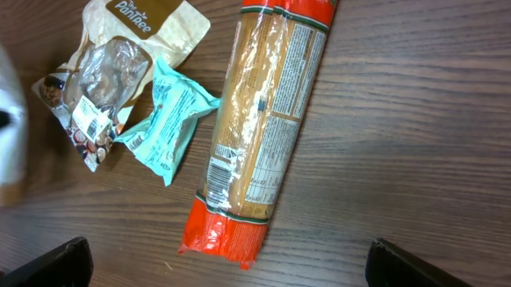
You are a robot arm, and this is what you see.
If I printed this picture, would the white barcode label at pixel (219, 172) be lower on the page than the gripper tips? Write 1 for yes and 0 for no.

0

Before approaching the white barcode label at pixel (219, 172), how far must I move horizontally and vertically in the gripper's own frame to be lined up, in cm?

left: 0.9, down: 5.6

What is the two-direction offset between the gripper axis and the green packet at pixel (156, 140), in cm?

left: 7.9, down: 5.0

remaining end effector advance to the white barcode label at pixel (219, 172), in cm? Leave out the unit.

15.7

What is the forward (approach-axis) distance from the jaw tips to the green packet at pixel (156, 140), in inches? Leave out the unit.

8.5

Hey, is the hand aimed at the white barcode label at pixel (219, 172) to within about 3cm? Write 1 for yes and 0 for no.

0

